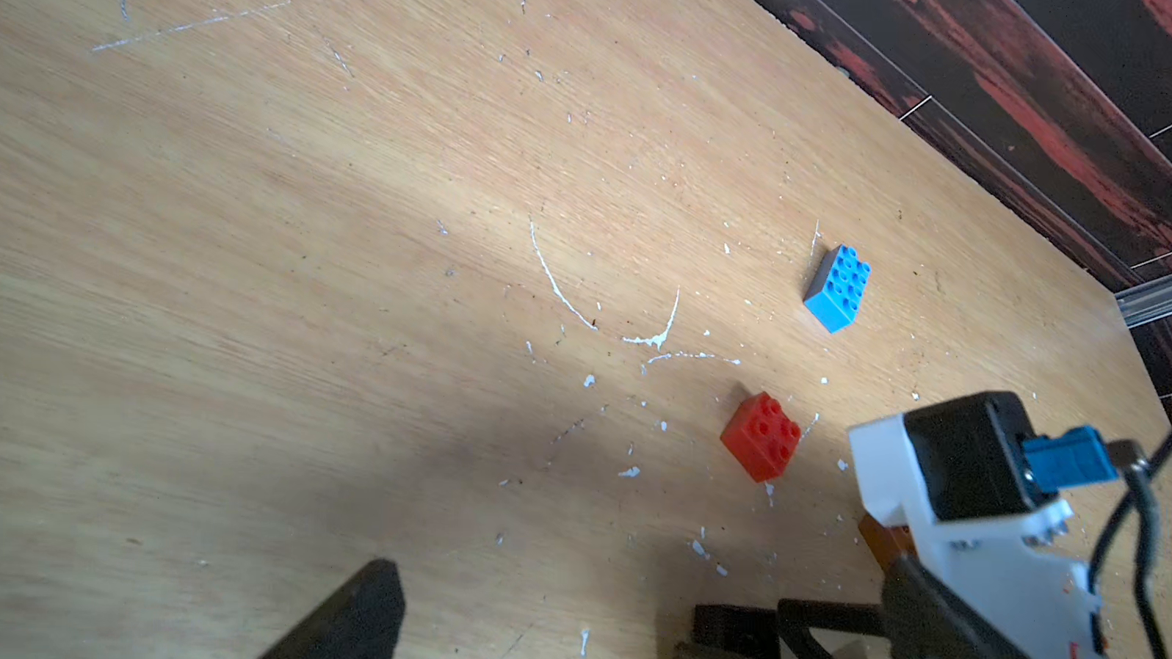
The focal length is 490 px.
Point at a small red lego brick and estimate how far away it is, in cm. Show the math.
Position in the image: (758, 435)
Edge pixels: (737, 459), (786, 417)
Span in pixels = √((786 − 737)² + (459 − 417)²) = 65 px
Actual span ≈ 3.6 cm
Depth = focal length × actual span / span in pixels = 490 × 3.6 / 65 = 27.1 cm
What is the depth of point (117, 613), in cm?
14.1
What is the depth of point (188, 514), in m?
0.156
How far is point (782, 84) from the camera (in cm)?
49.5
